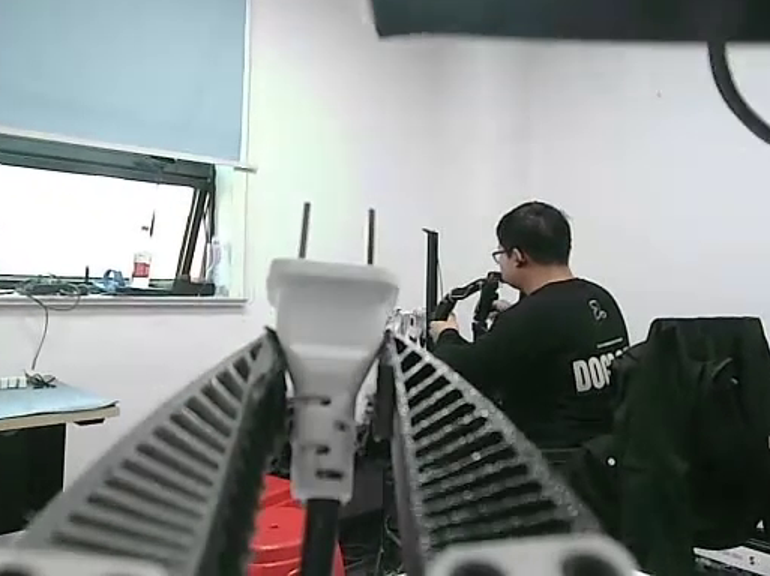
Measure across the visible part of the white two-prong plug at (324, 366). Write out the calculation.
True span ~ 4.1 cm
Opposite edges: (312, 498), (335, 263)
Span in pixels = sqrt((335 - 312)**2 + (498 - 263)**2) = 236 px
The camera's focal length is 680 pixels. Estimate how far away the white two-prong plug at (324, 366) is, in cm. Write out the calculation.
Depth = focal length * true span / span in pixels = 680 * 4.1 / 236 = 11.8 cm
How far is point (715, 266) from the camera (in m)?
2.138
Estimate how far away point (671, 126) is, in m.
2.286
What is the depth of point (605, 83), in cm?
248.9
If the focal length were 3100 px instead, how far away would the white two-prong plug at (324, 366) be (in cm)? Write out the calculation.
Depth = focal length * true span / span in pixels = 3100 * 4.1 / 236 = 53.9 cm
